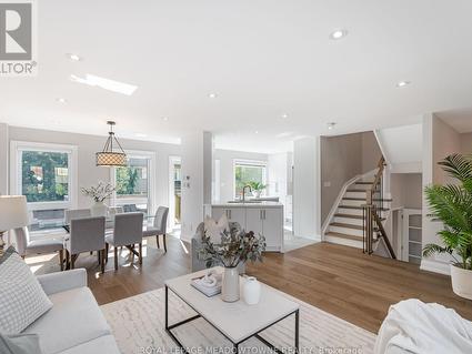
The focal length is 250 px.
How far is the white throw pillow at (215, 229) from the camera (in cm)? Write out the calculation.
Endpoints: (220, 216), (220, 243)
Real size ≈ 24.1 cm
Size in the image = 243 - 216 = 27 px
Depth = focal length × real size / size in the image = 250 × 24.1 / 27 = 223.1 cm
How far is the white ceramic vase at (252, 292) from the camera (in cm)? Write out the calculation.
Endpoints: (251, 276), (251, 304)
Real size ≈ 21.5 cm
Size in the image = 304 - 276 = 28 px
Depth = focal length × real size / size in the image = 250 × 21.5 / 28 = 192.0 cm
